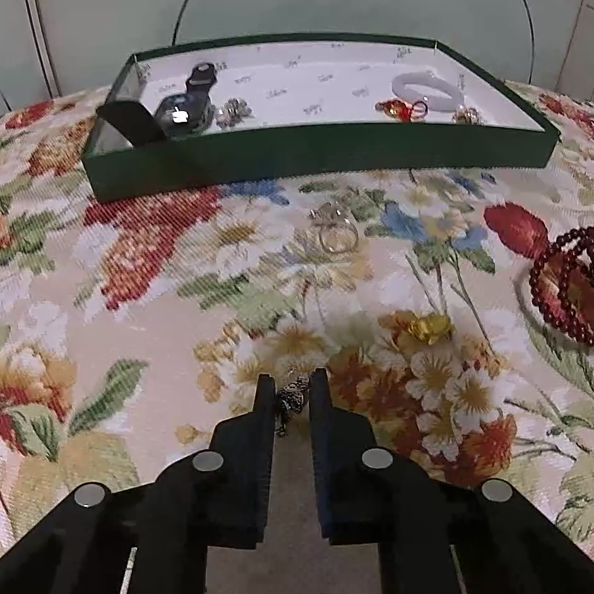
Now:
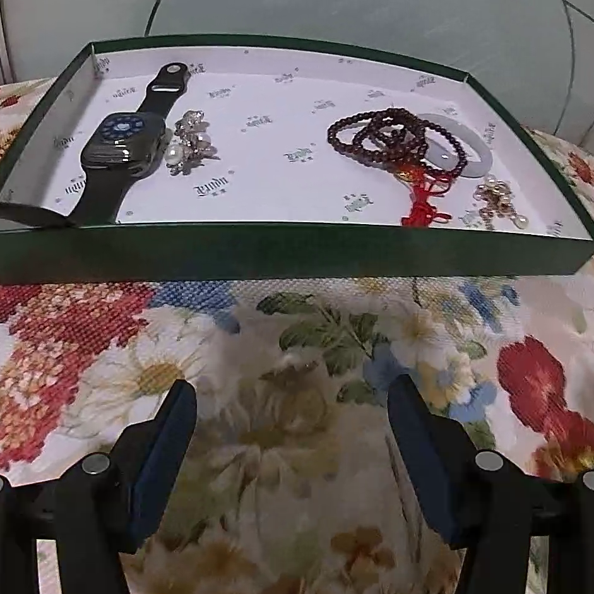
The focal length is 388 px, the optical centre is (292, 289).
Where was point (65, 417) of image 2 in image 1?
[165, 266]
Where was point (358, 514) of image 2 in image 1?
[394, 302]
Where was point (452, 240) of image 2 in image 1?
[434, 133]
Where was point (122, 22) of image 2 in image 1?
[150, 40]
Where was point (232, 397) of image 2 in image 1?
[290, 238]
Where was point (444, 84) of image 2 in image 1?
[419, 53]
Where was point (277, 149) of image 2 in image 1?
[295, 107]
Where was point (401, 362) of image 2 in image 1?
[407, 214]
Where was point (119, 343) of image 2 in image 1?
[203, 219]
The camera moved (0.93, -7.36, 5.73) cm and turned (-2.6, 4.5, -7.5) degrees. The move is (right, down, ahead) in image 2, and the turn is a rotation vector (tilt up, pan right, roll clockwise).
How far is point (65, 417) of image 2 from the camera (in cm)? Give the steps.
Match in image 1: (165, 266)
Lens distortion: too large to triangulate
Estimated depth: about 11.6 cm
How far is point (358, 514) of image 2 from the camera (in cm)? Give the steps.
Match in image 1: (394, 302)
Lens distortion: too large to triangulate
Estimated depth: about 11.4 cm
